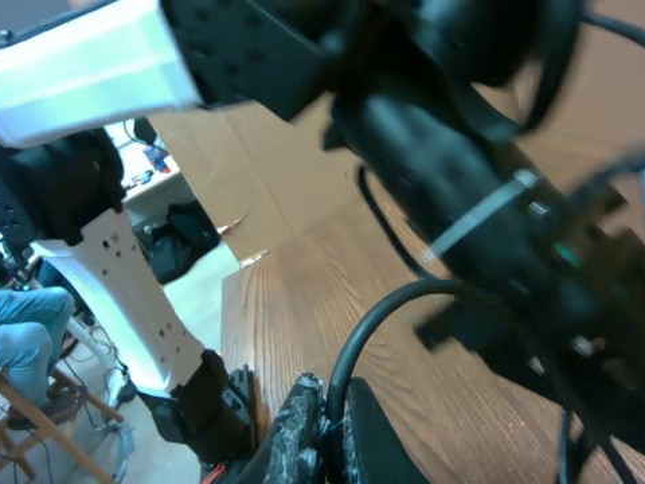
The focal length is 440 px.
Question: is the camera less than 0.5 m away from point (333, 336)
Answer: Nope

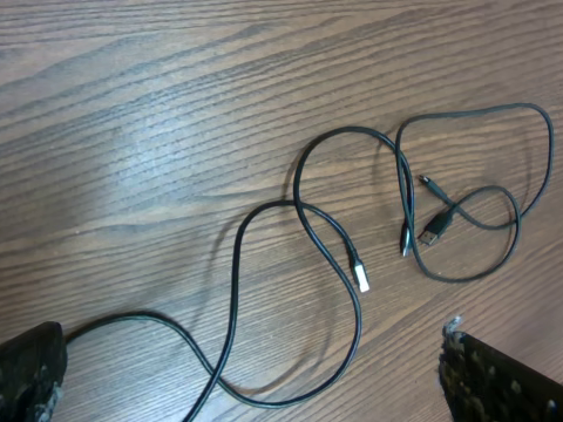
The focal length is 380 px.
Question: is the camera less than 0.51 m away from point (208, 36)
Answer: Yep

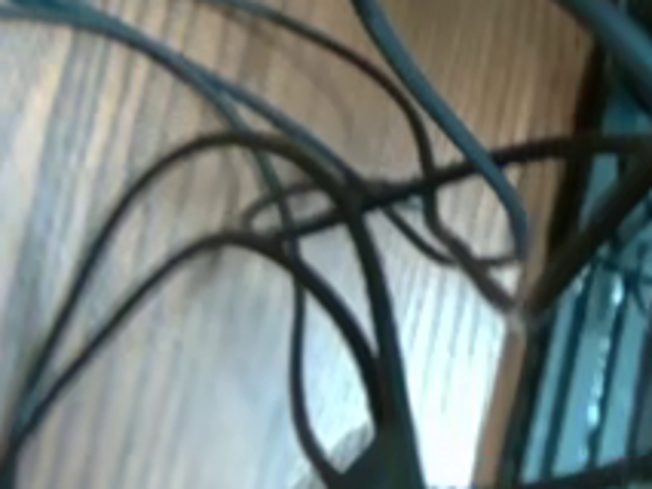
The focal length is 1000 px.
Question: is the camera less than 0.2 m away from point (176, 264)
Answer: Nope

